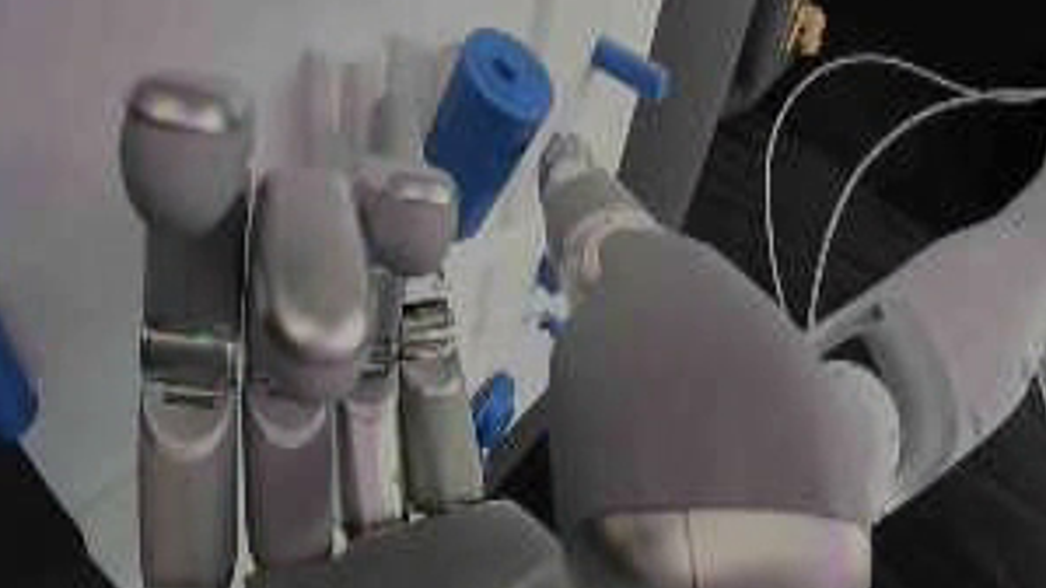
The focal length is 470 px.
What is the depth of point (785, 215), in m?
1.81
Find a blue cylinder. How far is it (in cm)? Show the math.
Position in the image: (495, 99)
Endpoints: (440, 114), (518, 153)
Size in the image = √((518 − 440)² + (153 − 114)²) = 87 px
Real size ≈ 2.9 cm
Depth = focal length × real size ÷ size in the image = 470 × 2.9 ÷ 87 = 15.7 cm
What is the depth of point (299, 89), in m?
0.13
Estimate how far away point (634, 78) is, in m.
0.23
